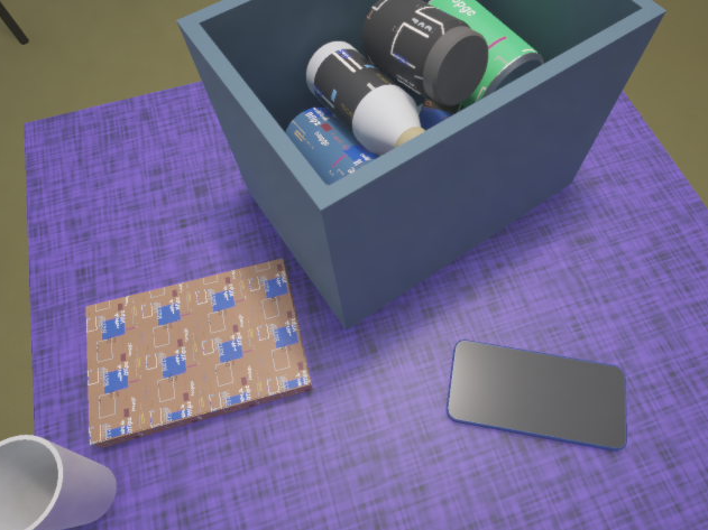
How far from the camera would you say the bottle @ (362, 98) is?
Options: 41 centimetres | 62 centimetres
41 centimetres
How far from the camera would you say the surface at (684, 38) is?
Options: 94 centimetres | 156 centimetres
156 centimetres
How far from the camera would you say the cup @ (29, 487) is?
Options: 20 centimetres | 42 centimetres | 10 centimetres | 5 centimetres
42 centimetres
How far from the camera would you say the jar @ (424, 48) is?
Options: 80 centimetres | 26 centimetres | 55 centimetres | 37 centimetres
37 centimetres
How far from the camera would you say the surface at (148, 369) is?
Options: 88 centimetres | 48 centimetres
48 centimetres
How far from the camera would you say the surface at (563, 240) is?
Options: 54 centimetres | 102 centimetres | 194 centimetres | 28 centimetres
54 centimetres
